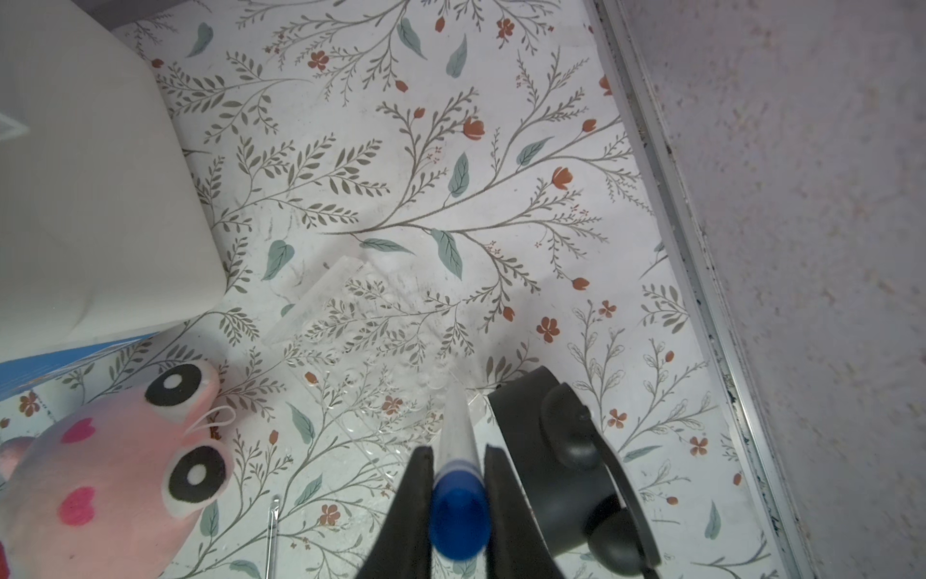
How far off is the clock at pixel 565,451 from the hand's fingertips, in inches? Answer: Roughly 3.0 inches.
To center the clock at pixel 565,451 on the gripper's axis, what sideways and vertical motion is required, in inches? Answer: Right by 2.0 inches / down by 1.8 inches.
